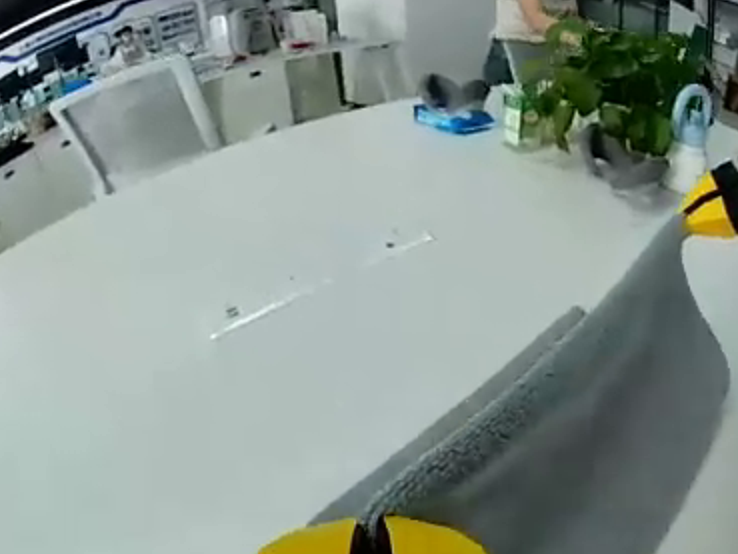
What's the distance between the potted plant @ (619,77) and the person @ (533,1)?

About 97.0 cm apart.

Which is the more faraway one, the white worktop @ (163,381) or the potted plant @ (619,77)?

The more distant is the potted plant.

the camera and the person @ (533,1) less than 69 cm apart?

no

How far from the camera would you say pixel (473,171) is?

68.3 cm, roughly.

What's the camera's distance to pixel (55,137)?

187.0 cm.

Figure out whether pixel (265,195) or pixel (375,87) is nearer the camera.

It looks like pixel (265,195) is nearer.

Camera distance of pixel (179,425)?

That's 32.3 cm.

